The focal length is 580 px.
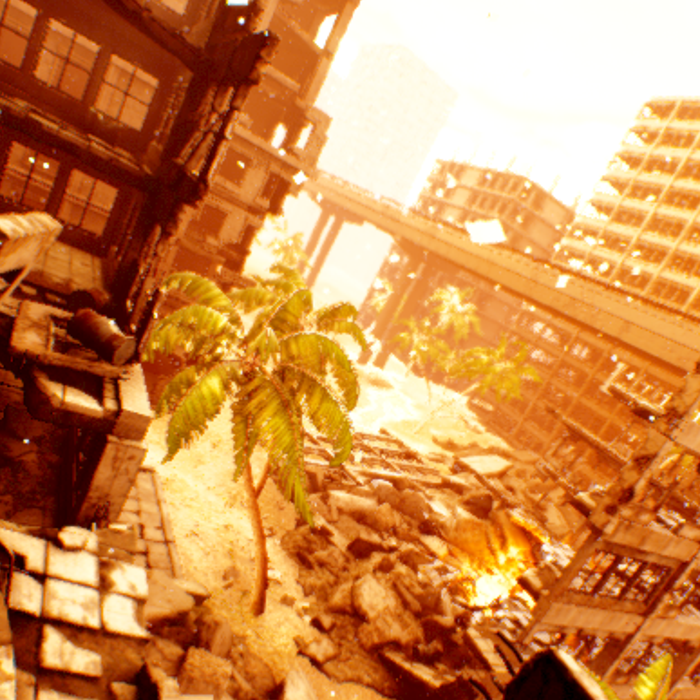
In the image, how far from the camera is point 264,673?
17.1 m

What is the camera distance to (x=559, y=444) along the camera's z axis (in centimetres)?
3599

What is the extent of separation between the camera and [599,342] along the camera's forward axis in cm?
6358

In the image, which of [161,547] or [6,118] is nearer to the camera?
[6,118]

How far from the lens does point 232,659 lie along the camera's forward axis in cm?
1677

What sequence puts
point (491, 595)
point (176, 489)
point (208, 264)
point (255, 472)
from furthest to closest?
point (208, 264) → point (255, 472) → point (491, 595) → point (176, 489)

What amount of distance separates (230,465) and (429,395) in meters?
44.7

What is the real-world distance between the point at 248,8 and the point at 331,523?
24.0 meters

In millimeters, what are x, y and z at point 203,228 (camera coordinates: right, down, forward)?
(-9826, -7813, 40274)

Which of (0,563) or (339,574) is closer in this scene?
(0,563)

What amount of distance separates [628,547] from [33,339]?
1580cm

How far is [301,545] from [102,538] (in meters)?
19.1

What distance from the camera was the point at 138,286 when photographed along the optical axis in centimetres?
1180

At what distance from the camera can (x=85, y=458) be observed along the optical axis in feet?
36.8

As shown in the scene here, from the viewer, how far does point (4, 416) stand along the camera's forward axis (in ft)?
41.4

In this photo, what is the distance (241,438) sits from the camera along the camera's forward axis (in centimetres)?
1808

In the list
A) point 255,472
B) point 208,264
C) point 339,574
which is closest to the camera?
point 339,574

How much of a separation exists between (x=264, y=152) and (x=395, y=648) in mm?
24231

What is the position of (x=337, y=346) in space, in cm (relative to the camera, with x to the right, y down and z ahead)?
(-39, 1, 1802)

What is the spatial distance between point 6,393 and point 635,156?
238 ft

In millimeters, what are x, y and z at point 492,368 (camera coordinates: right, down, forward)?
(13375, 2037, 54034)

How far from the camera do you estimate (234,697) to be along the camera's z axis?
15311 mm

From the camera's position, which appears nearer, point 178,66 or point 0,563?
point 0,563
